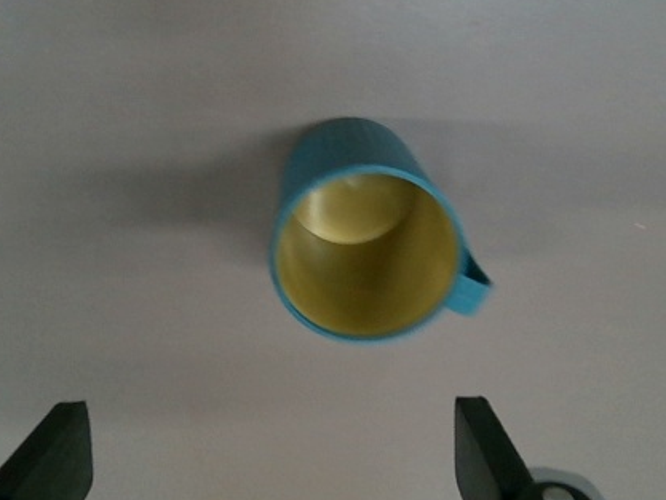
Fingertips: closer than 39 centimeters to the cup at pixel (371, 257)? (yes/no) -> yes
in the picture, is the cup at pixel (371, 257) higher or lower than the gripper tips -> higher
